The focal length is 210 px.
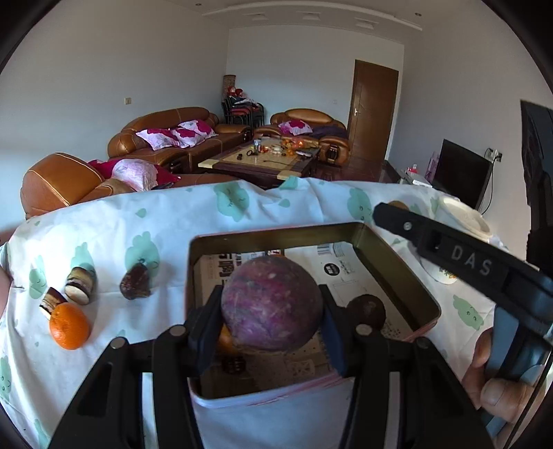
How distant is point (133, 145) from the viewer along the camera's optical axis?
1.791 m

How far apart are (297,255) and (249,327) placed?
0.167 m

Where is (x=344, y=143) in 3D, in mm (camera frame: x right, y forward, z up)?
(1149, 2928, 1442)

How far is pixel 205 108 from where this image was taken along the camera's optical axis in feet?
10.881

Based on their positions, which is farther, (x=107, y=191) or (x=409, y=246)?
(x=107, y=191)

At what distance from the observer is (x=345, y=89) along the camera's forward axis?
321.2cm

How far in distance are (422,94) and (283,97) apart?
8.715 feet

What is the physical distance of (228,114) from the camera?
11.649ft

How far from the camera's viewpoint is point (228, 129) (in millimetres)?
3083

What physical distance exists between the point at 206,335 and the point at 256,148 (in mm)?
1901

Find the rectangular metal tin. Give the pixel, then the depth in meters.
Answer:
[397, 263], 0.188 meters

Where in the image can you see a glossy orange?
(69, 325)

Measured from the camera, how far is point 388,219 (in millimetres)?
132

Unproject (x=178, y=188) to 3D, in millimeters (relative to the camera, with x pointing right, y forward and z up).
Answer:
(-111, 236, 58)

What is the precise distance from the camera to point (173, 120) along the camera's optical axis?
237.3 centimetres

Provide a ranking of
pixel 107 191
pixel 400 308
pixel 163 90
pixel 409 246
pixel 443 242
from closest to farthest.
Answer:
pixel 443 242 < pixel 400 308 < pixel 409 246 < pixel 107 191 < pixel 163 90

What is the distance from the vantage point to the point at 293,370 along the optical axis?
0.463 ft

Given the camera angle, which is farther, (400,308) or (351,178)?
(351,178)

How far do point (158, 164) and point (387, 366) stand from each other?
2.014 meters
